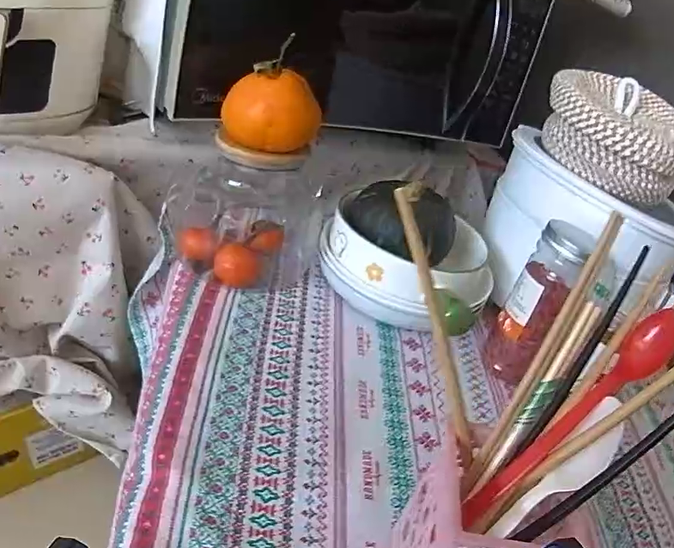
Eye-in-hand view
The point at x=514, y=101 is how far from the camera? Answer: Approximately 677 millimetres.
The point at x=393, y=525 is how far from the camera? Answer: Approximately 309 millimetres.
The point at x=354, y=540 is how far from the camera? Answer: Approximately 293 millimetres.
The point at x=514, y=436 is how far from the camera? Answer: Approximately 252 millimetres.
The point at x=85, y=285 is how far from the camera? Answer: Approximately 515 millimetres.
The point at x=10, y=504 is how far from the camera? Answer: Approximately 530 millimetres.
